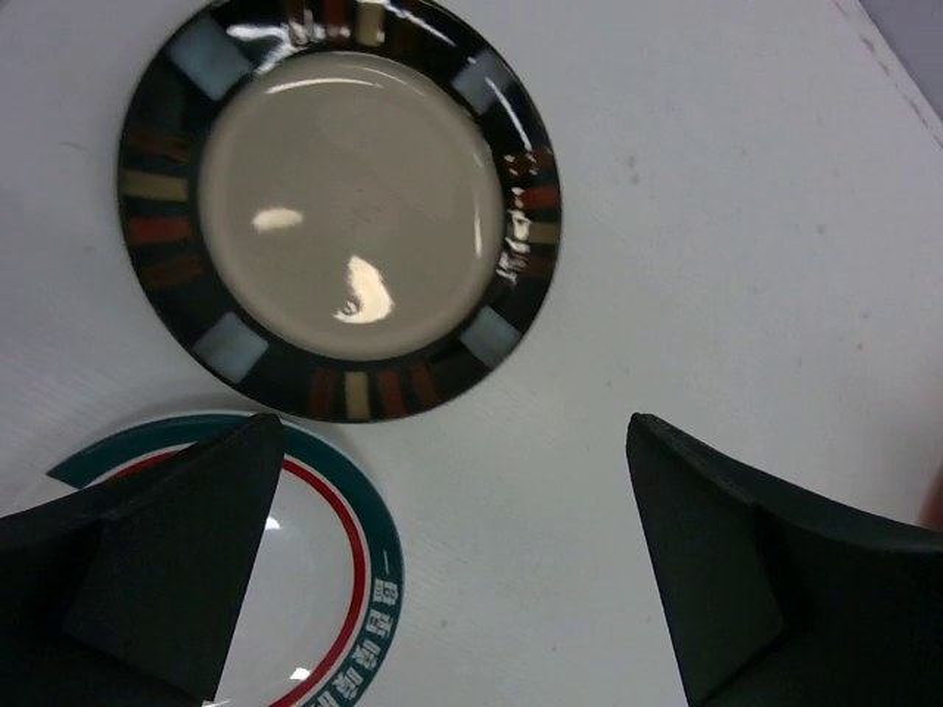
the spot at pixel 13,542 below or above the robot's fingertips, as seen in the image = below
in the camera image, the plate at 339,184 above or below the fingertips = above
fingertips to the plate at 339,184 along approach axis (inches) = 7.0
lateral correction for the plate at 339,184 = left
